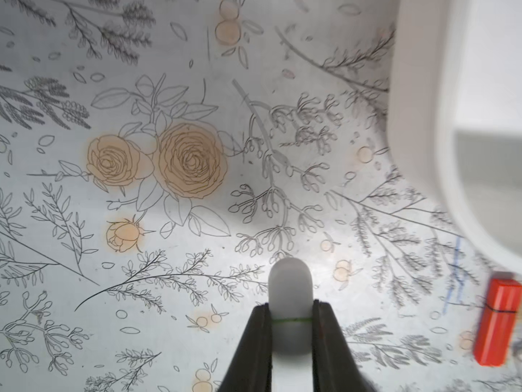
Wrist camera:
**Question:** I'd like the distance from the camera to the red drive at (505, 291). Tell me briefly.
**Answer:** 14.8cm, roughly.

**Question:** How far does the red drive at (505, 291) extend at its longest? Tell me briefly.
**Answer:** Around 5.7cm long.

